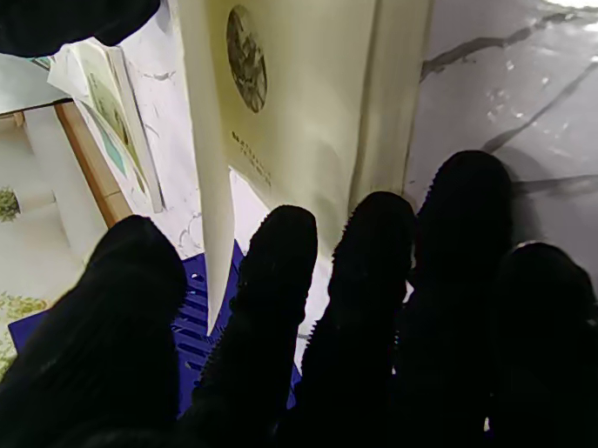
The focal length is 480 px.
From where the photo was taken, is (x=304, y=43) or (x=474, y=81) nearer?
(x=474, y=81)

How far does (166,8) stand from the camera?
256 mm

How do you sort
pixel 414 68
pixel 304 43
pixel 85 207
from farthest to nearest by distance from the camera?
pixel 85 207, pixel 304 43, pixel 414 68

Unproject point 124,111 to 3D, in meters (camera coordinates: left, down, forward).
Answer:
(0.150, -0.096, 0.418)

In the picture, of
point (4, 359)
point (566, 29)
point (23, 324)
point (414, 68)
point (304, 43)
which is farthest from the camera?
point (4, 359)

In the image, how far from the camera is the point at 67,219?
92.5 centimetres

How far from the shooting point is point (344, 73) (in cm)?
12.9

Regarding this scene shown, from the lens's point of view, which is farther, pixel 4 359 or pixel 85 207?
pixel 85 207

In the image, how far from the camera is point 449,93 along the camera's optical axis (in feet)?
0.35

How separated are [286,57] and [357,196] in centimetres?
4.8

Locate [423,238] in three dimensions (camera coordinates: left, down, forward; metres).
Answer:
(-0.026, 0.003, 0.098)

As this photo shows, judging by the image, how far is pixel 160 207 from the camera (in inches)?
17.61

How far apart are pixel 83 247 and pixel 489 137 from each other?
893 millimetres

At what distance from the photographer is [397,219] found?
0.11 metres

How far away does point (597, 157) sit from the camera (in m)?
0.08

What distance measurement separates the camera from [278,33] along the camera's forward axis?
0.15 m

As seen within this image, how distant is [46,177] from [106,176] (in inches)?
4.71

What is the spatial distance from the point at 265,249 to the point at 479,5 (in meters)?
0.07

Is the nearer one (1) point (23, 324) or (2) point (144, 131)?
(1) point (23, 324)

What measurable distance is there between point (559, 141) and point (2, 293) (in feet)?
2.92

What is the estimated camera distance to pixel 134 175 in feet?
1.59

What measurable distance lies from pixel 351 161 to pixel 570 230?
64 millimetres

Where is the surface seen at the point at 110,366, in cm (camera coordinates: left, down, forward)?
(2.6, 2.0, 6.5)
